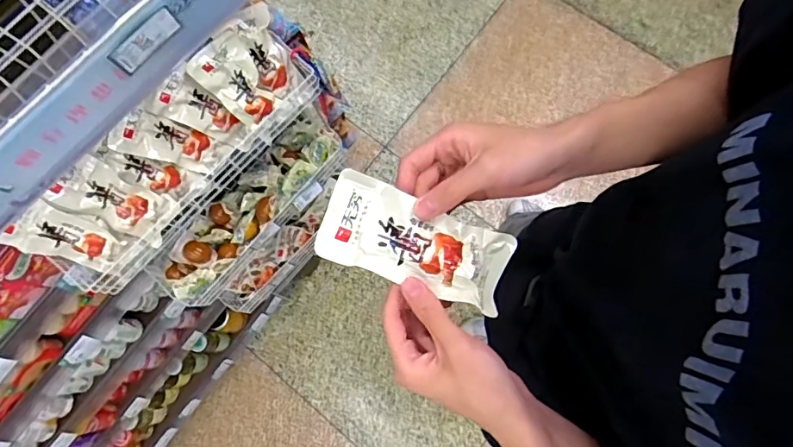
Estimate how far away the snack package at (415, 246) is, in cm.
40.3
